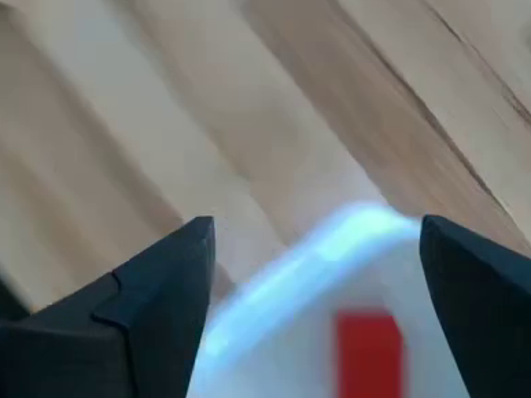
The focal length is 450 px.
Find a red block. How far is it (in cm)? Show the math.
Pixel: (368, 332)
Opposite edges: (338, 358), (402, 356)
Size in the image = √((402 − 338)² + (358 − 356)²) = 64 px
Physical size ≈ 2.9 cm
Distance = focal length × physical size ÷ size in the image = 450 × 2.9 ÷ 64 = 20.4 cm
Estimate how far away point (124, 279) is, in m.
0.072
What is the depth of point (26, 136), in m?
0.227
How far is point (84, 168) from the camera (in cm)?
22.8
